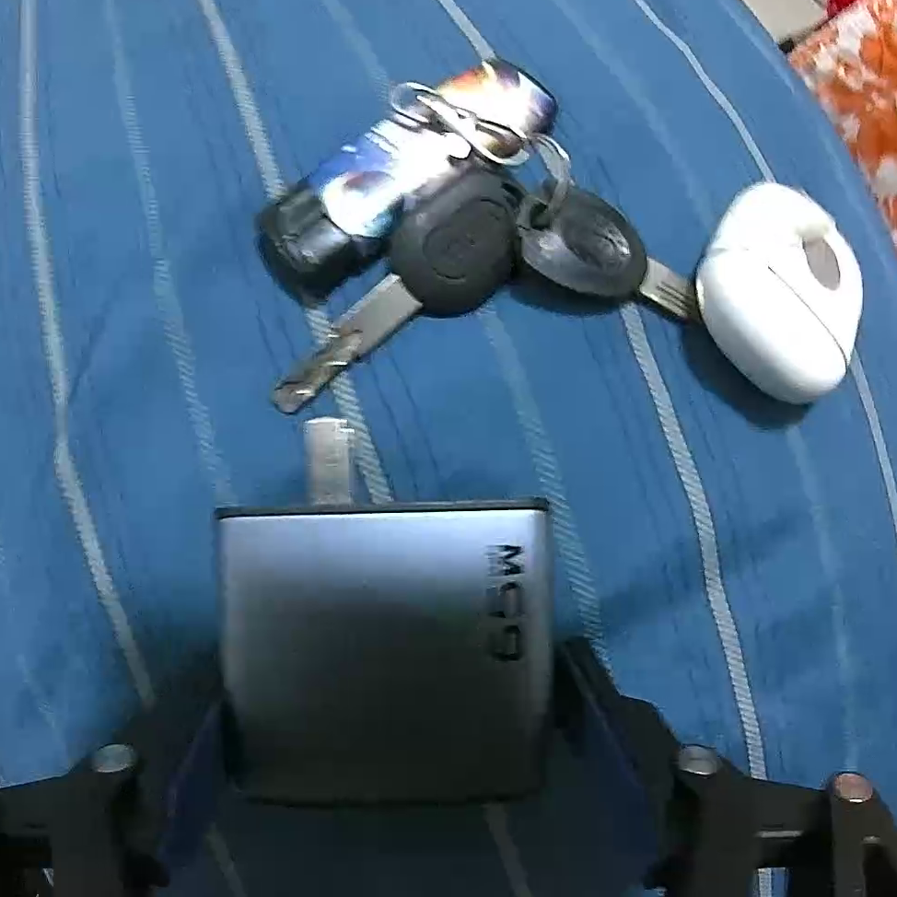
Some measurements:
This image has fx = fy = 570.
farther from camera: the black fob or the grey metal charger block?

The farther one is the black fob.

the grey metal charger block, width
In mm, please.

Looks like 59 mm.

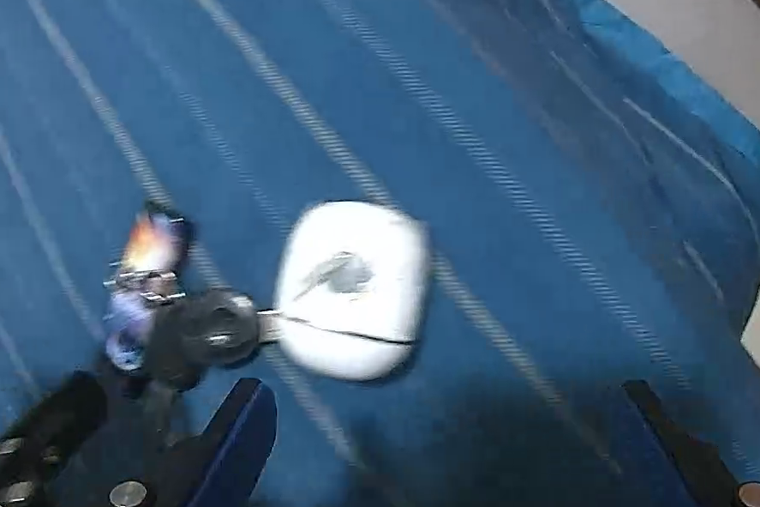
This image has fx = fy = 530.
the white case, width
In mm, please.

Looks like 49 mm.

